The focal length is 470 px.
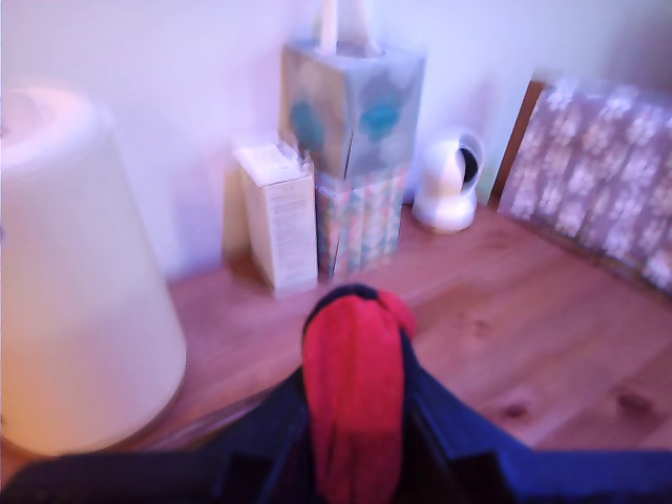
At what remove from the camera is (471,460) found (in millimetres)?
62

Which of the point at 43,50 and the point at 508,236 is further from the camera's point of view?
the point at 508,236

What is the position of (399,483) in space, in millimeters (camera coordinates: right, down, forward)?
(11, 40, 85)

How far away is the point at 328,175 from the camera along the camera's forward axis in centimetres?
42.2

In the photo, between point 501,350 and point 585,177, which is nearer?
point 501,350

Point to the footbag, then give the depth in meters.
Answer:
[354,383], 0.084 meters

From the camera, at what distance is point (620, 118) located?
509mm

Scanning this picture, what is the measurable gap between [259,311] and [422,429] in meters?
0.372

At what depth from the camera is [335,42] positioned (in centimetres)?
39.3

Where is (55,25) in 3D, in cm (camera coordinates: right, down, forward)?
(-18.9, -15.4, 31.6)

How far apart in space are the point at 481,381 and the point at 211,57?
34.4 cm

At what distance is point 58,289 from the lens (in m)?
0.241

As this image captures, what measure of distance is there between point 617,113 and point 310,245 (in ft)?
1.183

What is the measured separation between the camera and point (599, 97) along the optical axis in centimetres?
52.0

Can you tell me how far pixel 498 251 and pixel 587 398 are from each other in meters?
0.175

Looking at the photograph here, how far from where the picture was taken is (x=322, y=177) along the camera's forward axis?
42.9 centimetres

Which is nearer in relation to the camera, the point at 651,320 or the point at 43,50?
the point at 43,50

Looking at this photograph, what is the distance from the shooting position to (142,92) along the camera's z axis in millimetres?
370
